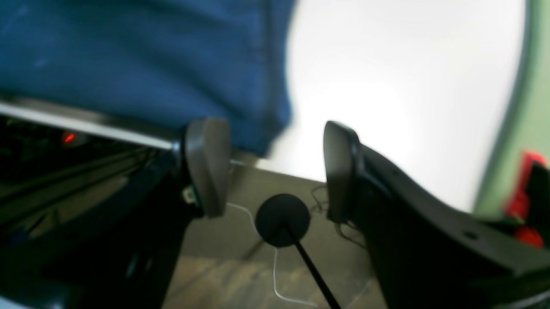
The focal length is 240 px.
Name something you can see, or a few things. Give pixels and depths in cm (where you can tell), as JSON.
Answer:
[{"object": "table", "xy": [386, 86], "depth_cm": 15.7}, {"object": "t-shirt", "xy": [129, 56]}]

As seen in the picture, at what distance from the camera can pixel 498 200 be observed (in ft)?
0.625

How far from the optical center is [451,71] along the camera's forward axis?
166 millimetres

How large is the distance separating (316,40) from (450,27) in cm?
9.8

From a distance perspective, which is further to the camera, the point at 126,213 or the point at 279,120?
the point at 279,120

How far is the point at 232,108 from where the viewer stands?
13.9 cm

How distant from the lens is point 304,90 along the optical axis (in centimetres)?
14.7

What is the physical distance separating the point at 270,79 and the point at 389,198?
0.100 m

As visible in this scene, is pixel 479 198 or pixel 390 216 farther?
pixel 479 198

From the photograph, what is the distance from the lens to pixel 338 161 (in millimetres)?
87

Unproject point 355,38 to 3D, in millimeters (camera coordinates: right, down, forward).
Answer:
(50, -73, 148)

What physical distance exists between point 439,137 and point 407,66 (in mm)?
59

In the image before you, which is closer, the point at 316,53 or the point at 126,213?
the point at 126,213

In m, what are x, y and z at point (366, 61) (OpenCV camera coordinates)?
(0.058, -0.060, 0.152)

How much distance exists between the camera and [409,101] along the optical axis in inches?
6.40

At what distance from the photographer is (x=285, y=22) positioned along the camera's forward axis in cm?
13.9

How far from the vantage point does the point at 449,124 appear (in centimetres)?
17.2

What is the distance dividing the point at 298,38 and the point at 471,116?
143mm
